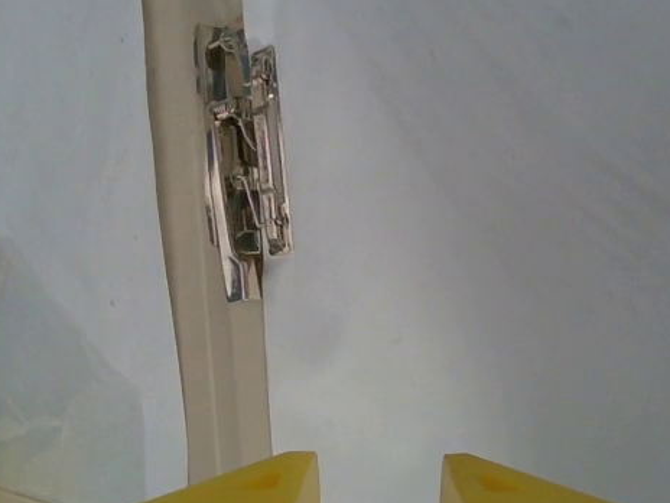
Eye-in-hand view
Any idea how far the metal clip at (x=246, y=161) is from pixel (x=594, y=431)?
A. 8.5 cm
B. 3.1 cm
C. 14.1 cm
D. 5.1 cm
C
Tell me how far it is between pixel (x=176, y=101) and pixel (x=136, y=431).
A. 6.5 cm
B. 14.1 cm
B
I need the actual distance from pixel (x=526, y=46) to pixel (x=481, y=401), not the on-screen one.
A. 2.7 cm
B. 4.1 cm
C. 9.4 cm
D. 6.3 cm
C
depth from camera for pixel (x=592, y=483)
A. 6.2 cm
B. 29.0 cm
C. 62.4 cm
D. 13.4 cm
D
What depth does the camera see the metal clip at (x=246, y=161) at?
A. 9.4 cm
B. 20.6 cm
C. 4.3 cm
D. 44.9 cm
B
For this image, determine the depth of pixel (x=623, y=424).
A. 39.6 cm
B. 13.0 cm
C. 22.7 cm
B
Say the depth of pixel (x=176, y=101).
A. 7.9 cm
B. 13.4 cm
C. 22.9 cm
C
